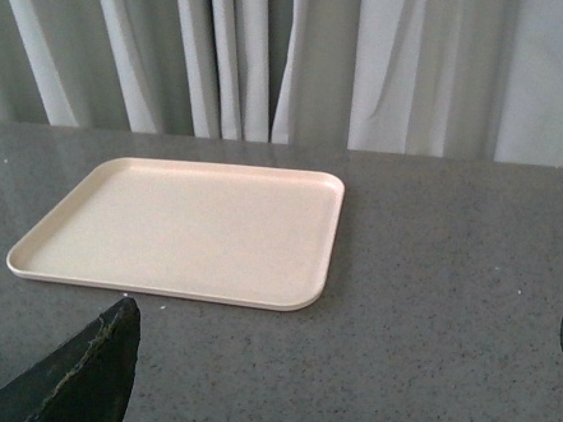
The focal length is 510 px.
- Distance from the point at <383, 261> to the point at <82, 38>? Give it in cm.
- Roughly 53.3cm.
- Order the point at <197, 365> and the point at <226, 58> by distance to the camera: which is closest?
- The point at <197, 365>.
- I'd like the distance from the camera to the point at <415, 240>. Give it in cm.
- Roughly 51.4cm.
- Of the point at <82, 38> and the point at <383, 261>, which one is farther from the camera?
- The point at <82, 38>.
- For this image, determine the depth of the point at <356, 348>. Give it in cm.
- Roughly 40.0cm.
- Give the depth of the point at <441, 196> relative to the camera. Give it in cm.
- Roughly 58.2cm.
